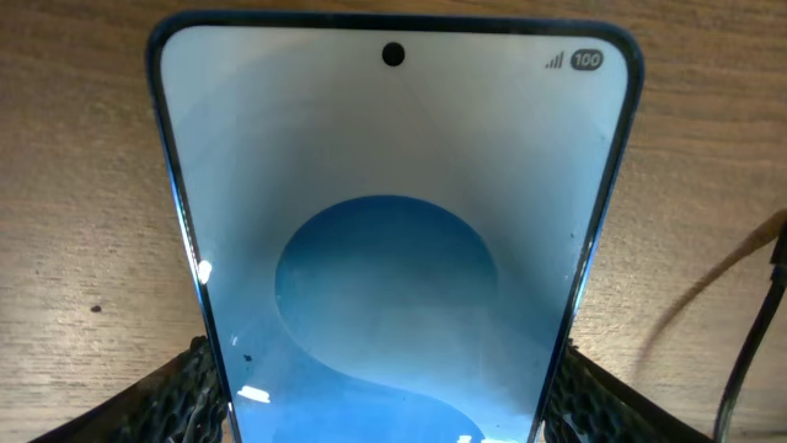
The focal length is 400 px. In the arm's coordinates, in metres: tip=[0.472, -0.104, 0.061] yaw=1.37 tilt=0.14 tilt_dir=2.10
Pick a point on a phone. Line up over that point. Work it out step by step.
Phone: pixel (395, 143)
Going straight down, the gripper lands at: (390, 363)
Offset right in the image ~ -0.001 m
Offset up in the image ~ 0.054 m
Image right, in the arm's axes = (cos(yaw), sin(yaw)) = (cos(1.37), sin(1.37)) = (0.199, 0.980)
Image up, in the arm's axes = (-sin(yaw), cos(yaw)) = (-0.980, 0.199)
Move = offset right * image right + offset up * image up = -0.001 * (0.199, 0.980) + 0.054 * (-0.980, 0.199) = (-0.053, 0.010) m
New position = tip + move = (0.472, -0.104) + (-0.053, 0.010) = (0.419, -0.094) m
Length of the move = sqrt((-0.053)**2 + 0.010**2) = 0.054 m
Lined up before moving (within 0.02 m)? 0.054 >= 0.02, so no
